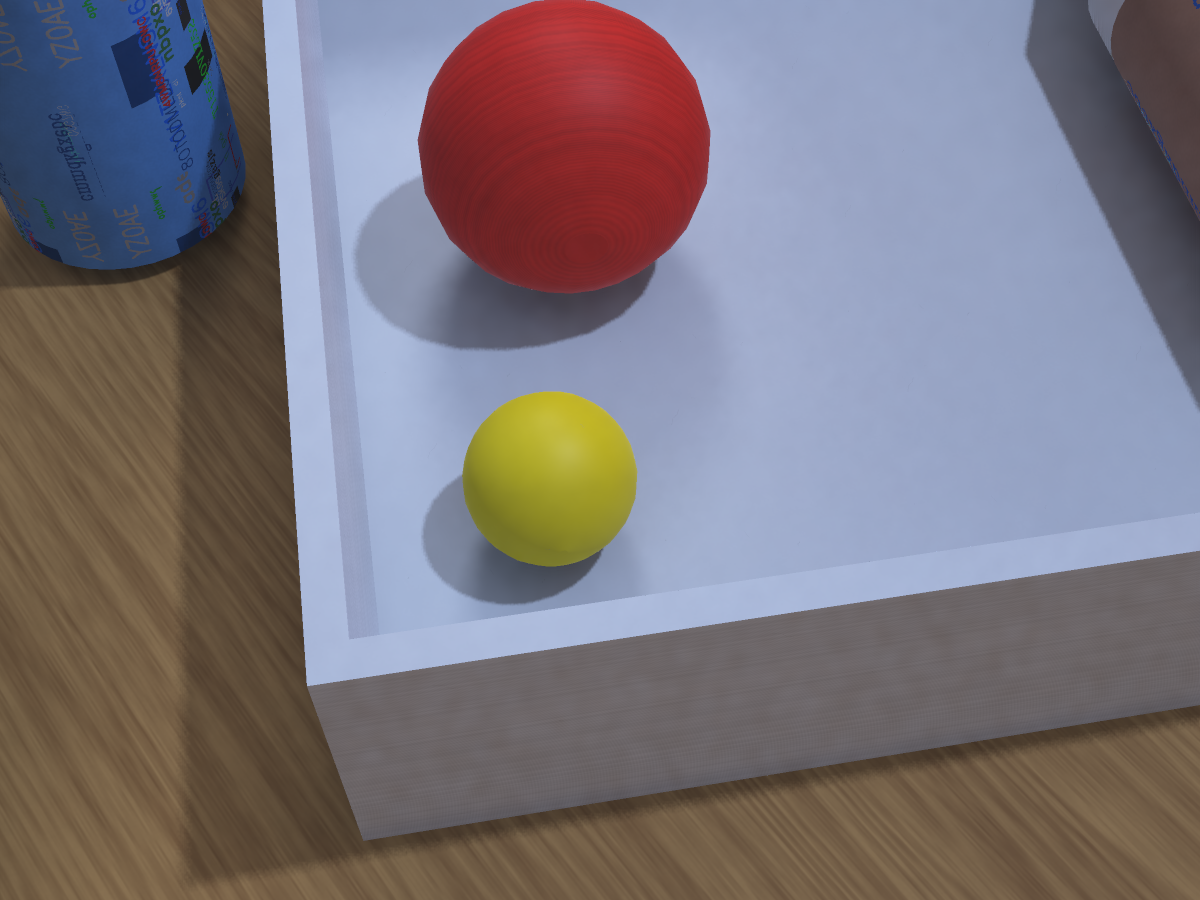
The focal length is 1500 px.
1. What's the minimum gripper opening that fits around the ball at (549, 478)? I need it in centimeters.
3.9
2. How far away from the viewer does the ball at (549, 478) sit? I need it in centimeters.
32.1
